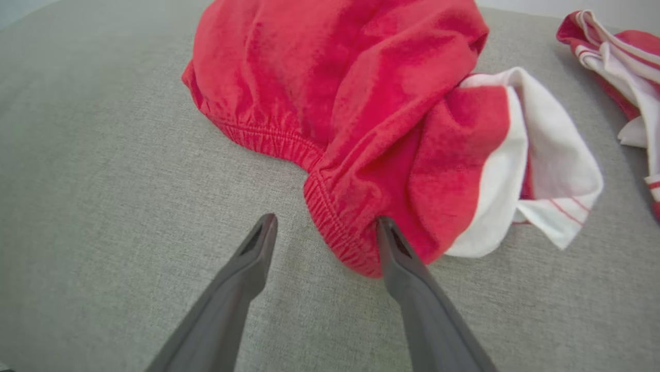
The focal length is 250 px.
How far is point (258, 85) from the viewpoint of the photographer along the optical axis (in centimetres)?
14.3

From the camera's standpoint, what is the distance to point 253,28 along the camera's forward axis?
136 mm

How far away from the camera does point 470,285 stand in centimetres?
12.2

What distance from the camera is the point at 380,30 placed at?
0.13 m

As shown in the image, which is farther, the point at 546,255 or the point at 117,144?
the point at 117,144

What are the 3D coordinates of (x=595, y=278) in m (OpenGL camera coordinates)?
(0.134, -0.037, -0.122)

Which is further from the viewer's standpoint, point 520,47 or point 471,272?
point 520,47

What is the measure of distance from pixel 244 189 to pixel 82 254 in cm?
10.3

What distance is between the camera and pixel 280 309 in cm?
12.5

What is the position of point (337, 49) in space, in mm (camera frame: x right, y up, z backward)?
(4, 80, -131)

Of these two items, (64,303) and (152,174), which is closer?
(64,303)

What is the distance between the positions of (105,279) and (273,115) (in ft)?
0.43

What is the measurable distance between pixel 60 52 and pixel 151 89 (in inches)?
6.61

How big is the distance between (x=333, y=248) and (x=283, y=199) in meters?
0.04

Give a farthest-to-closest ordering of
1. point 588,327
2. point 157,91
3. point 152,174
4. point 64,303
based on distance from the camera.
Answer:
point 157,91 > point 152,174 > point 64,303 > point 588,327

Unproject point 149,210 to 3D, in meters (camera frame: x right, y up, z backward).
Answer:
(-0.112, -0.004, -0.157)

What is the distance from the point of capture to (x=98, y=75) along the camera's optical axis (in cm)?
22.6

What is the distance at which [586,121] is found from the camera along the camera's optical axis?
0.544 ft

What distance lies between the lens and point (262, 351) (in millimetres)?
118

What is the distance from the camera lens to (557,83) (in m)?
0.18

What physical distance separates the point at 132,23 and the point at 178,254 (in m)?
0.30

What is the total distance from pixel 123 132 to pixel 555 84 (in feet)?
1.07

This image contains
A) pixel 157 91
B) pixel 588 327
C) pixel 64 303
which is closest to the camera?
pixel 588 327
